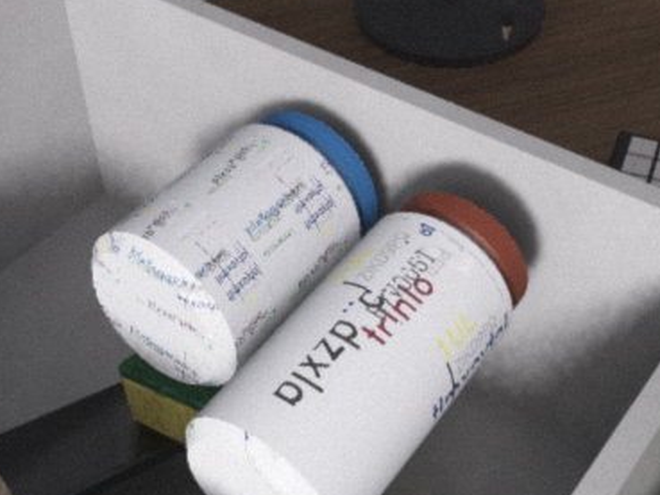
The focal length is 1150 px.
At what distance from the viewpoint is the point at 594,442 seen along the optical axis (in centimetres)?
56.8

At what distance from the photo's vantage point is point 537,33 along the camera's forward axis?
0.829m

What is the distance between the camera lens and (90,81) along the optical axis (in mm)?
657

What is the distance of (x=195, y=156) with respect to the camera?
0.636 m

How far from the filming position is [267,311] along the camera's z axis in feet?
1.583

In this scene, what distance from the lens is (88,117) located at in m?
0.681

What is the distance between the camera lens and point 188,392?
0.508 metres
